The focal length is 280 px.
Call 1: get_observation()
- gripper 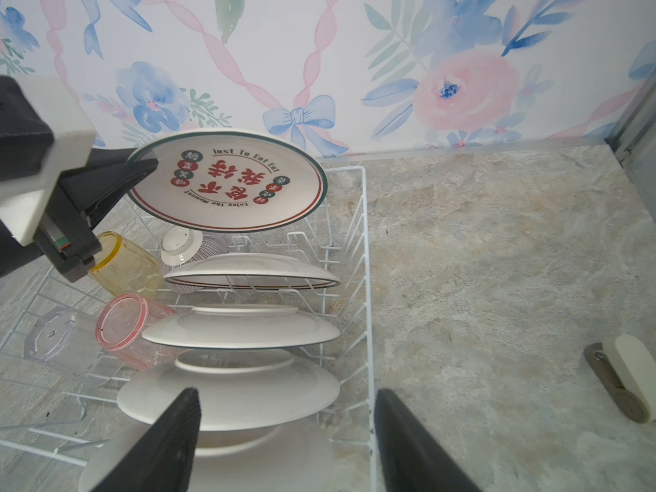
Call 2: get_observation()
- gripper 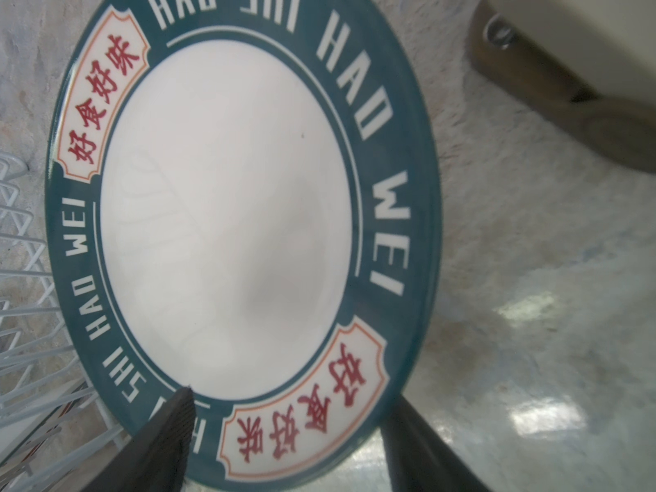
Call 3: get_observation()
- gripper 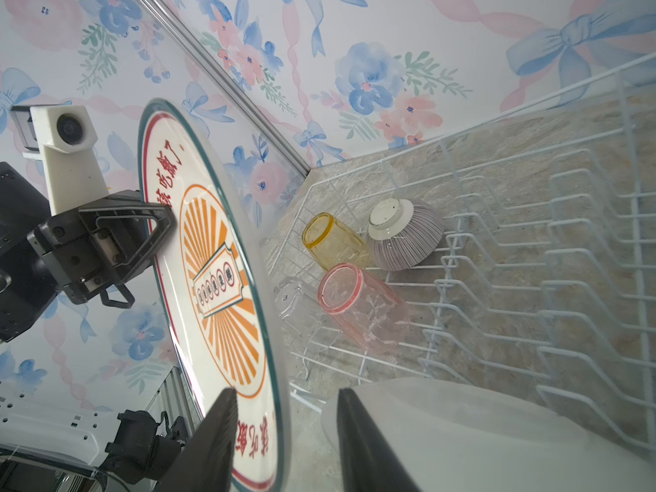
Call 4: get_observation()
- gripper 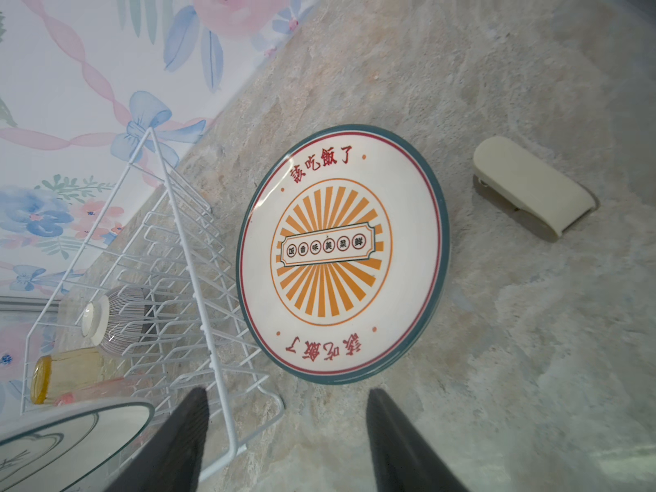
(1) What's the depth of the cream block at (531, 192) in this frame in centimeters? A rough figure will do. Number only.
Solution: 18
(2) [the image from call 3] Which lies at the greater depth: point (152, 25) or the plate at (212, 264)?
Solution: point (152, 25)
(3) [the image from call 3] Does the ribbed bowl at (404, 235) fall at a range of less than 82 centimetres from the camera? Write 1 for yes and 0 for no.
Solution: 1
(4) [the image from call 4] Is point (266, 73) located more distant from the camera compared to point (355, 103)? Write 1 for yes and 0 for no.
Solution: 1
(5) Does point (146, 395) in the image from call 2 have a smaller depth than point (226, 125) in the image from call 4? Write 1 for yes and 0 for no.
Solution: 1
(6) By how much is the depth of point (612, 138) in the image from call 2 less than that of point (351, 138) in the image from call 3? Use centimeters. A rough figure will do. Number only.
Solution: 65
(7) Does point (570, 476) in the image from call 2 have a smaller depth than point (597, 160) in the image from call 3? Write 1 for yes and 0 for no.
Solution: 1
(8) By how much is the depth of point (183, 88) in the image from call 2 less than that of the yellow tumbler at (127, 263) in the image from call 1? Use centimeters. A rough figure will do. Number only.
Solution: 24
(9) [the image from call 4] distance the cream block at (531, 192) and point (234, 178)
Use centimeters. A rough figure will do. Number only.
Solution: 33
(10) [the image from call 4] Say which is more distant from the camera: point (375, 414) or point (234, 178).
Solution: point (234, 178)
